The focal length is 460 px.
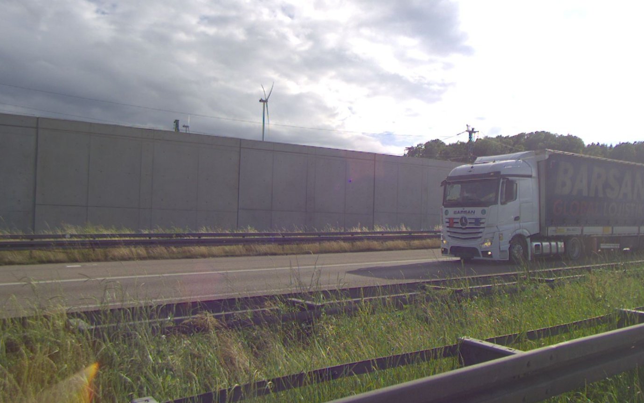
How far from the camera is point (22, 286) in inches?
368

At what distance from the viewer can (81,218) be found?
2149cm

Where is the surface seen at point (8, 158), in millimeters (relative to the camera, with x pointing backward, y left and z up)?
(-19875, 13912, 1855)

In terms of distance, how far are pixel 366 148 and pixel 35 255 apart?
21219 millimetres

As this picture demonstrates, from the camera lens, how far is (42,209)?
20.6 metres

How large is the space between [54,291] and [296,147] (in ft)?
67.2

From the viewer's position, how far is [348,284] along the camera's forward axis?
10.1m

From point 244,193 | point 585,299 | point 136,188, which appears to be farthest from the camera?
point 244,193

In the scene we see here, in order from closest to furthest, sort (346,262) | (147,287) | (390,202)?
(147,287) < (346,262) < (390,202)

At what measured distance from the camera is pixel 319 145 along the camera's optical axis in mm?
29206

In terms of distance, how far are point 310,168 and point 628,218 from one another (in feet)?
54.6

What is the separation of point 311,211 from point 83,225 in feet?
45.6

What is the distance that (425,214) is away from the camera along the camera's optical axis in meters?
34.6

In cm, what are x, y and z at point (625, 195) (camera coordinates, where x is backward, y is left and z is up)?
(-2088, -1343, 25)

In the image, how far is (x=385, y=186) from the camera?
1272 inches

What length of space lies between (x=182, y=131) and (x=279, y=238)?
838cm

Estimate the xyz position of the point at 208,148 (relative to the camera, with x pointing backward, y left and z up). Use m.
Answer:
(-25.08, 6.28, 2.79)

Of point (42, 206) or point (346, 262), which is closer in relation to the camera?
point (346, 262)

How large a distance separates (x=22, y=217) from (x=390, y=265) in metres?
16.6

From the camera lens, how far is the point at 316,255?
58.5 feet

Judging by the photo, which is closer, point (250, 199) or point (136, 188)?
point (136, 188)

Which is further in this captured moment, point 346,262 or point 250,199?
point 250,199

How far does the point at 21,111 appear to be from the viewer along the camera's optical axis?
20.2 meters
